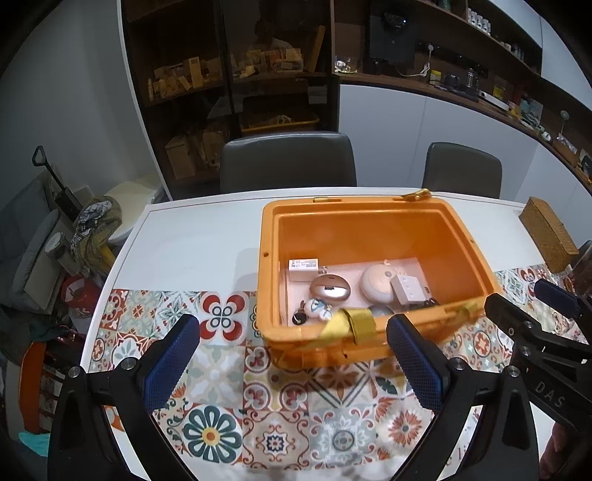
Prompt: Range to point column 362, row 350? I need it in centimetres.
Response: I'd say 29.5 centimetres.

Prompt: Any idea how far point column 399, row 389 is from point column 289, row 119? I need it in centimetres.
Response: 107.7 centimetres or so.

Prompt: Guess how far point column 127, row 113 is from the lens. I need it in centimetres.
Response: Close to 93.1 centimetres.

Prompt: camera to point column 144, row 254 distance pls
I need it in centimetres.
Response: I'd say 46.1 centimetres.

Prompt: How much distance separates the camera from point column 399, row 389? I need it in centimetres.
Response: Approximately 26.4 centimetres.

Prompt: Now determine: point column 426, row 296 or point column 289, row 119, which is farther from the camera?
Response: Farther: point column 289, row 119

